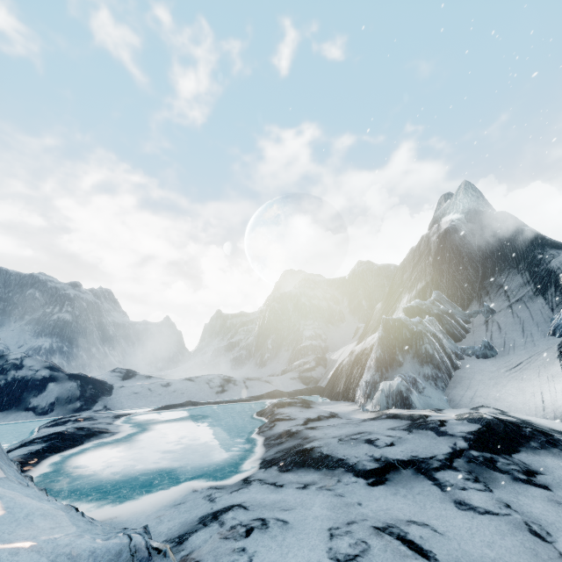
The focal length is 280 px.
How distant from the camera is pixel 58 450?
1474 cm

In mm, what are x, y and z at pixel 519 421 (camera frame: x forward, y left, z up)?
(11922, -10115, -5980)

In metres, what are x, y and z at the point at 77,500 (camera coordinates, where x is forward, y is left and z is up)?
(9.41, 6.81, -7.37)

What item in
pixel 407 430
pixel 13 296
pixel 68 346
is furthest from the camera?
pixel 13 296

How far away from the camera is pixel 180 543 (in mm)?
5988

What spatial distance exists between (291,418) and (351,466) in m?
9.95

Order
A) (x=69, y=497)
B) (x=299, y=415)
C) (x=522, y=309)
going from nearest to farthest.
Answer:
1. (x=69, y=497)
2. (x=299, y=415)
3. (x=522, y=309)

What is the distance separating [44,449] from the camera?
14.7m

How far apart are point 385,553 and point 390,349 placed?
21.3 meters

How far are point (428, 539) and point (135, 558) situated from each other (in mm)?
5505

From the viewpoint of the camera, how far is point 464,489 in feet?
24.5

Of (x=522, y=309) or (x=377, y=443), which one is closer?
(x=377, y=443)

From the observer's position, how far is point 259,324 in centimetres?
7462

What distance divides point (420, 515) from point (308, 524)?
2.69 meters

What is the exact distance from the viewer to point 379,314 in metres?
44.9

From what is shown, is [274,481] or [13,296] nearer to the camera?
[274,481]

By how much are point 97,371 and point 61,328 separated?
13.5 m

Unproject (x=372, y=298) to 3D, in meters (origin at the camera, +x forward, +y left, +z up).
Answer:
(73.38, -23.96, -4.47)

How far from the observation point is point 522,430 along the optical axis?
10562 mm

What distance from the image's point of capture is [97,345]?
7369 cm

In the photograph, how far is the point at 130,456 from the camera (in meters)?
14.5

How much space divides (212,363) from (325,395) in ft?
144

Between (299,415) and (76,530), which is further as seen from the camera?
(299,415)
